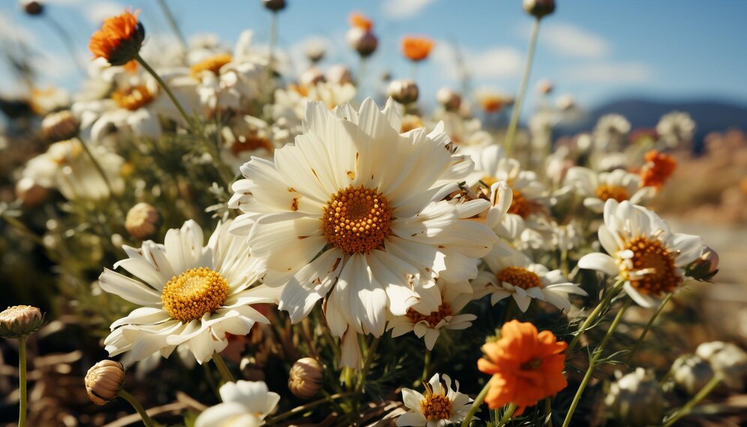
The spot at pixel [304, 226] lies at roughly 228 millimeters from the camera.
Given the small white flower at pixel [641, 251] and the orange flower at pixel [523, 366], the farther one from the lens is the small white flower.
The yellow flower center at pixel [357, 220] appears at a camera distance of 226 millimeters.
